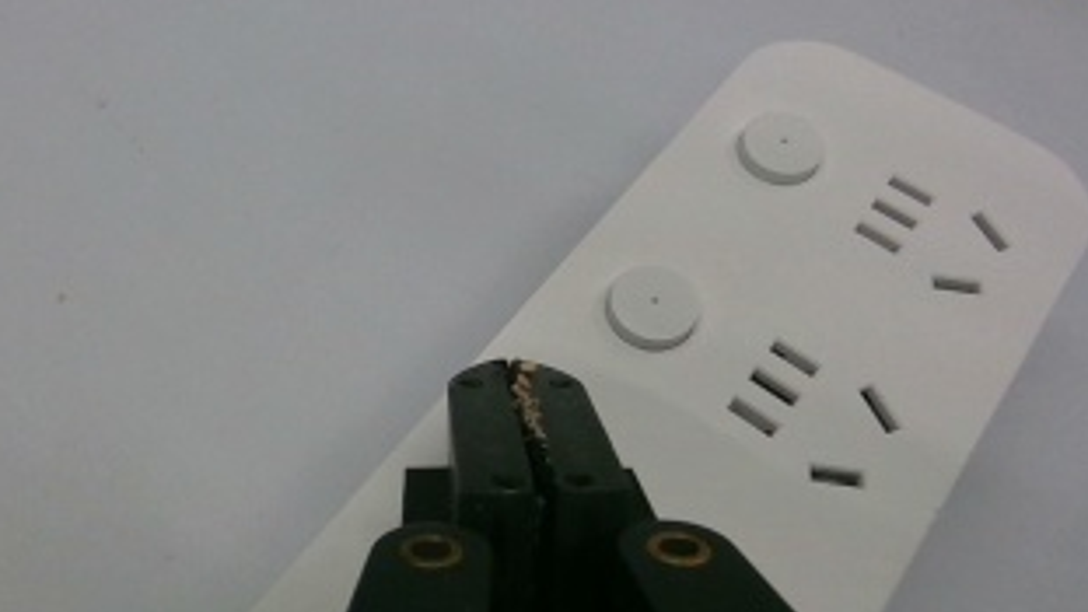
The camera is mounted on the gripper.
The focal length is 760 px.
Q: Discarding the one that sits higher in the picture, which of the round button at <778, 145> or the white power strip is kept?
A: The white power strip.
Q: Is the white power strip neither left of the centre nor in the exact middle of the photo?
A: Yes.
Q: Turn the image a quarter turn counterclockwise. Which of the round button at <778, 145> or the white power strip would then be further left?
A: The round button.
